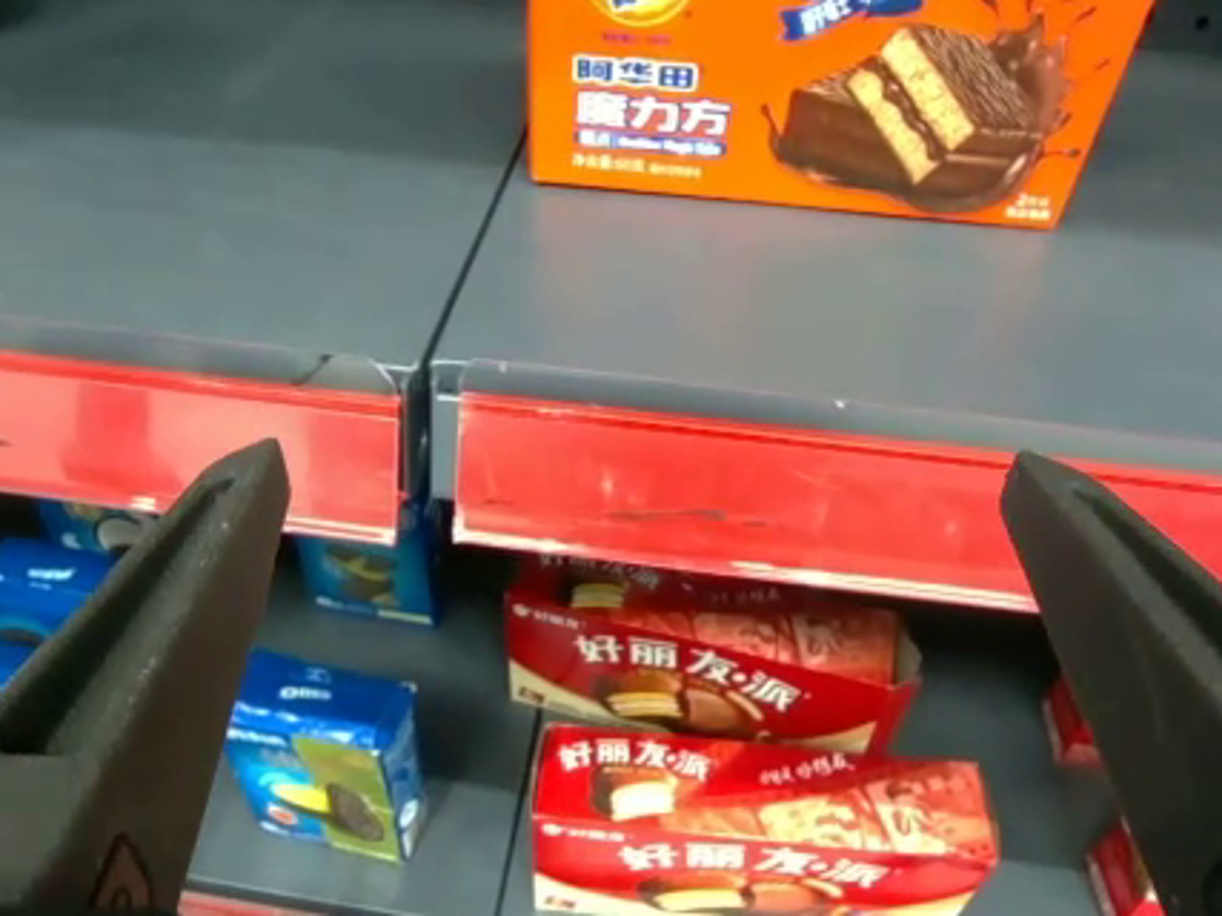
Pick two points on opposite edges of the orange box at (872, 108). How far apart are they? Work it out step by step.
Physical size ≈ 15.2 cm
Endpoints: (533, 108), (1106, 108)
Size in pixels = 1106 − 533 = 573 px
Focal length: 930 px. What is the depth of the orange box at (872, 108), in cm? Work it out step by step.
Depth = focal length × physical size / size in pixels = 930 × 15.2 / 573 = 24.7 cm
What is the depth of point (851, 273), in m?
0.248
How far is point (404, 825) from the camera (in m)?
0.493
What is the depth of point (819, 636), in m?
0.497
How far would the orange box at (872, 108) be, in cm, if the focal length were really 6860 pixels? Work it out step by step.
Depth = focal length × physical size / size in pixels = 6860 × 15.2 / 573 = 182.0 cm
